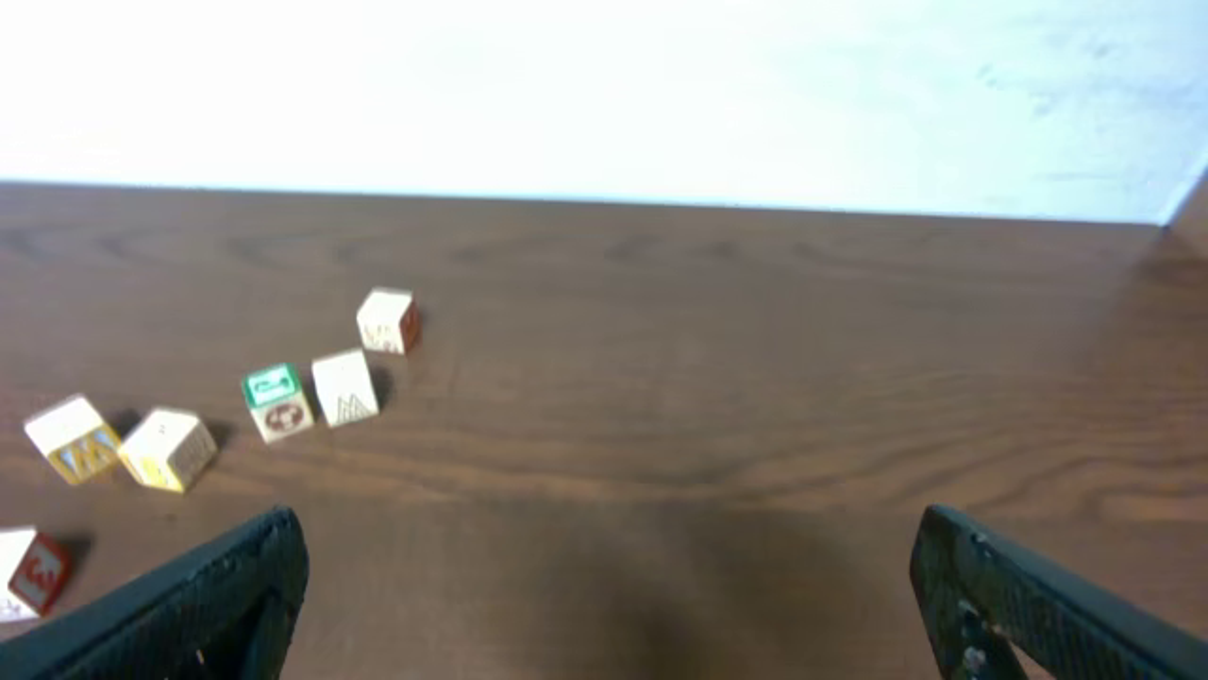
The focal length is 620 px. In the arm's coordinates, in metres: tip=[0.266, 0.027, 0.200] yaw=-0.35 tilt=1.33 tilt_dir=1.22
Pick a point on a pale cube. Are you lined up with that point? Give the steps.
Pale cube: at (78, 442)
Going straight down, the gripper lands: below the picture
Gap right in the picture ≈ -0.282 m
Gap up in the picture ≈ 0.166 m
Picture right, in the arm's axes = (cos(yaw), sin(yaw)) = (cos(-0.35), sin(-0.35)) = (0.939, -0.343)
Picture up, in the arm's axes = (-sin(yaw), cos(yaw)) = (0.343, 0.939)
Move = gap right × picture right + gap up × picture up = -0.282 × (0.939, -0.343) + 0.166 × (0.343, 0.939) = (-0.208, 0.253) m
Target = tip + move = (0.266, 0.027) + (-0.208, 0.253) = (0.058, 0.280) m
Length of the move = √((-0.208)² + 0.253²) = 0.328 m
Lined up (within 0.02 m)? 0.328 ≥ 0.02, so no
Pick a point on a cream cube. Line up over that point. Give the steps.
Cream cube: at (170, 450)
Going straight down, the gripper lands: below the picture
Gap right in the picture ≈ -0.227 m
Gap up in the picture ≈ 0.161 m
Picture right, in the arm's axes = (cos(yaw), sin(yaw)) = (cos(-0.35), sin(-0.35)) = (0.939, -0.343)
Picture up, in the arm's axes = (-sin(yaw), cos(yaw)) = (0.343, 0.939)
Move = gap right × picture right + gap up × picture up = -0.227 × (0.939, -0.343) + 0.161 × (0.343, 0.939) = (-0.158, 0.229) m
Target = tip + move = (0.266, 0.027) + (-0.158, 0.229) = (0.108, 0.256) m
Length of the move = √((-0.158)² + 0.229²) = 0.278 m
Lined up before the move (within 0.02 m)? 0.278 ≥ 0.02, so no
